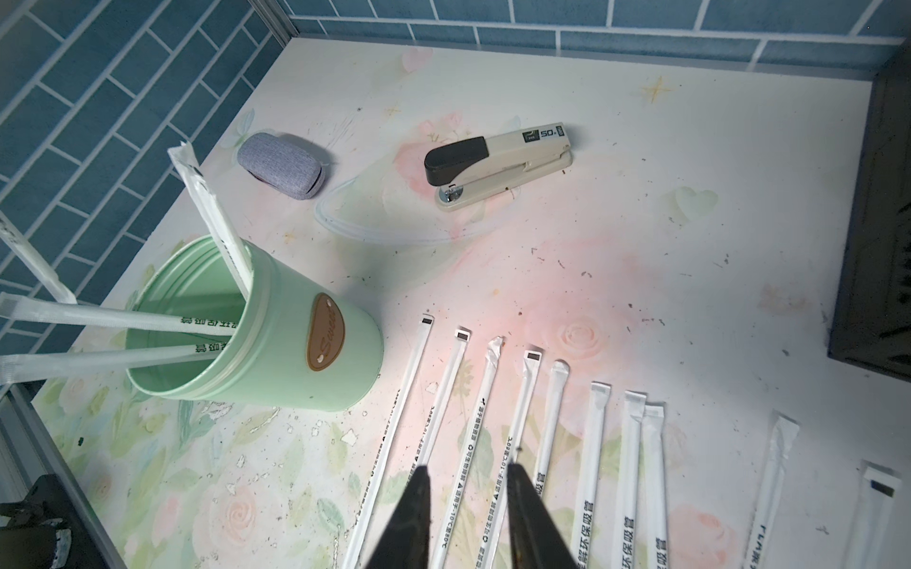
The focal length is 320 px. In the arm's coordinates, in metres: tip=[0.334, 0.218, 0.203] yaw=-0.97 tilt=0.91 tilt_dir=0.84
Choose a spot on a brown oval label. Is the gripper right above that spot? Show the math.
Brown oval label: at (327, 325)
Where the gripper would land: (528, 457)
Gap right in the picture: about -0.142 m
Gap up in the picture: about 0.089 m
Picture right, in the arm's axes = (cos(yaw), sin(yaw)) = (cos(-0.97), sin(-0.97)) = (0.565, -0.825)
Picture up, in the arm's axes = (-sin(yaw), cos(yaw)) = (0.825, 0.565)
Move = gap right * picture right + gap up * picture up = -0.142 * (0.565, -0.825) + 0.089 * (0.825, 0.565) = (-0.007, 0.167) m
Target = tip + move = (0.334, 0.218) + (-0.007, 0.167) = (0.327, 0.385) m
Distance to move = sqrt((-0.007)^2 + 0.167^2) = 0.167 m
Lined up (within 0.02 m)? 0.167 >= 0.02, so no
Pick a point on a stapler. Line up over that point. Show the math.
Stapler: at (472, 169)
Where the gripper would land: (528, 457)
Gap right in the picture: about -0.031 m
Gap up in the picture: about 0.248 m
Picture right, in the arm's axes = (cos(yaw), sin(yaw)) = (cos(-0.97), sin(-0.97)) = (0.565, -0.825)
Picture up, in the arm's axes = (-sin(yaw), cos(yaw)) = (0.825, 0.565)
Move = gap right * picture right + gap up * picture up = -0.031 * (0.565, -0.825) + 0.248 * (0.825, 0.565) = (0.187, 0.166) m
Target = tip + move = (0.334, 0.218) + (0.187, 0.166) = (0.521, 0.384) m
Distance to move = sqrt(0.187^2 + 0.166^2) = 0.250 m
Lined up before the move (within 0.02 m)? 0.250 >= 0.02, so no
